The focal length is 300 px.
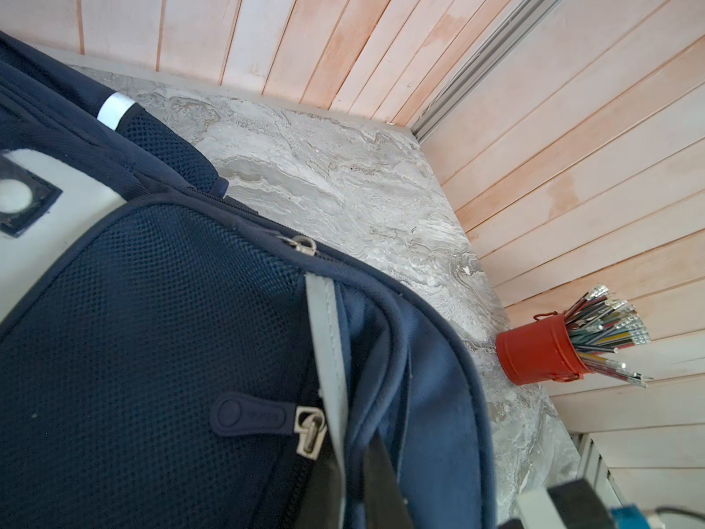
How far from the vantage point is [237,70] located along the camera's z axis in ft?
1.369

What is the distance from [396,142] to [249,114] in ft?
1.074

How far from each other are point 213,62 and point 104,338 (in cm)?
40.2

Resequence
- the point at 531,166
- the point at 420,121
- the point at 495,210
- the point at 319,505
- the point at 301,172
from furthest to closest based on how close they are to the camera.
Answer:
the point at 420,121, the point at 495,210, the point at 531,166, the point at 301,172, the point at 319,505

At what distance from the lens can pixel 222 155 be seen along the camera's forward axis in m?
0.346

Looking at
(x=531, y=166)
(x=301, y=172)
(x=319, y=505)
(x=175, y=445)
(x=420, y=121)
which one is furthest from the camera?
(x=420, y=121)

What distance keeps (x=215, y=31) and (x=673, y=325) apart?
0.816 m

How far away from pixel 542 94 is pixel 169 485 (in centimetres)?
74.7

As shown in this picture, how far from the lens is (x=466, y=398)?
99mm

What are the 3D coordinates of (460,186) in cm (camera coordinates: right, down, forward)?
(25.9, -17.4, 72.0)

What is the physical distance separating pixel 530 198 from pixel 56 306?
2.360 feet

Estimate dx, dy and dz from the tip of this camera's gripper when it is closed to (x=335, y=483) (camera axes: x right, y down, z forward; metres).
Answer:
(-0.003, -0.004, -0.023)

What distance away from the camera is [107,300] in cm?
11.7

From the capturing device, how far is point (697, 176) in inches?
18.39

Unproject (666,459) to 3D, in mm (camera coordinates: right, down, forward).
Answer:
(581, 336, 541)

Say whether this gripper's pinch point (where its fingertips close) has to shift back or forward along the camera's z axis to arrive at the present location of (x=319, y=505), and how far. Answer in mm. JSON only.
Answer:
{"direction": "back", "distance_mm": 31}

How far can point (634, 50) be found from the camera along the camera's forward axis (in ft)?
1.611

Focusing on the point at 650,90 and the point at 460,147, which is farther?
the point at 460,147

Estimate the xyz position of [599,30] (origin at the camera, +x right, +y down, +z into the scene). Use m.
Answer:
(0.417, -0.369, 0.514)

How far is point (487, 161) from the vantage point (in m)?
0.668

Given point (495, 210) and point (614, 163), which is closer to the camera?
point (614, 163)

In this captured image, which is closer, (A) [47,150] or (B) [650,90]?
(A) [47,150]

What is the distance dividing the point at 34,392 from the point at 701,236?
0.765 m

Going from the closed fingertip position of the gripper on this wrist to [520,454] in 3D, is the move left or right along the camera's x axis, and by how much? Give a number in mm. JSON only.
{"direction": "right", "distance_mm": 261}

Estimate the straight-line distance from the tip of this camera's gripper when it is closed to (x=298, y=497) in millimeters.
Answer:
28

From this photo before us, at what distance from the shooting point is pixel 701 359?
49.3 cm

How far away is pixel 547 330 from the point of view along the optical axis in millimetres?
472
